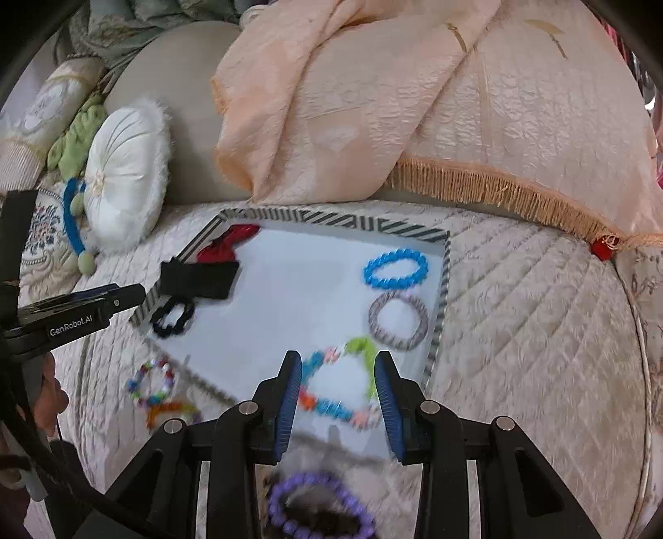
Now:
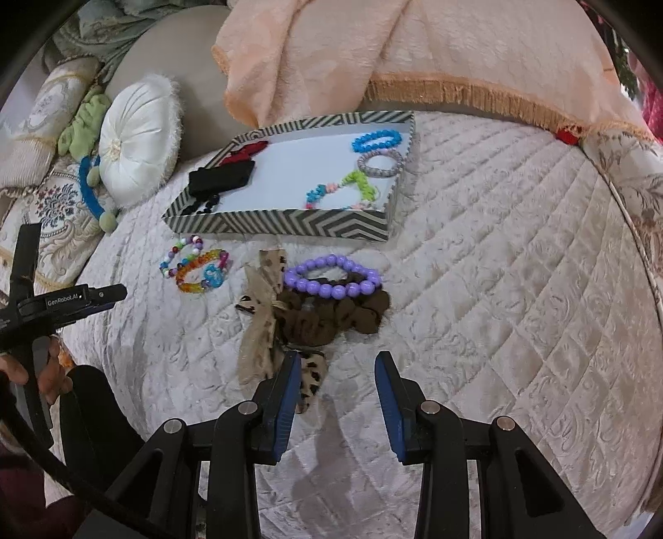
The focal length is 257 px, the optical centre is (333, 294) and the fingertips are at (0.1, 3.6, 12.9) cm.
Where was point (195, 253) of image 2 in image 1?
[166, 392]
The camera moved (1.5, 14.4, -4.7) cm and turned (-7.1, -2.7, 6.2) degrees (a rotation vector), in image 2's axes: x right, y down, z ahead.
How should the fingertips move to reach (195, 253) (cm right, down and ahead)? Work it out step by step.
Match in image 1: (166, 392)
Lens distortion: too large to triangulate
Estimated depth ≈ 27.9 cm
Right of the camera ≈ -16.9 cm
Down from the camera ≈ -5.0 cm
From the fingertips = (right, down, depth) - fingertips = (-16.9, -5.0, 27.9) - (0.1, 3.6, 12.9) = (-17.0, -8.6, 15.0) cm
Would closing now pinch that exact spot? no
